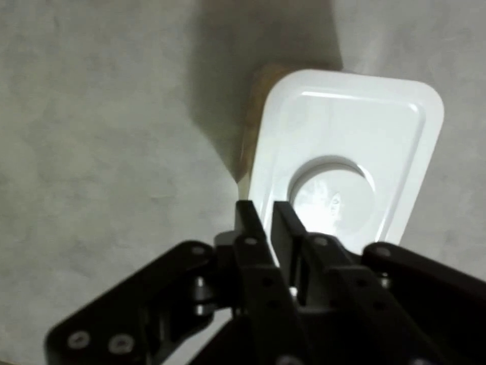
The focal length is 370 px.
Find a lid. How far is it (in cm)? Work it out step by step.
Pixel: (366, 132)
Edges: (257, 142), (424, 174)
Span in the image = √((424 - 257)² + (174 - 142)²) = 170 px
Physical span ≈ 10.7 cm
Distance = focal length · physical span / span in the image = 370 · 10.7 / 170 = 23.3 cm
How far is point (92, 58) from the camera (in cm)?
37.4
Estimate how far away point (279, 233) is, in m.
0.157
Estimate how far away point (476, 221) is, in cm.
42.2
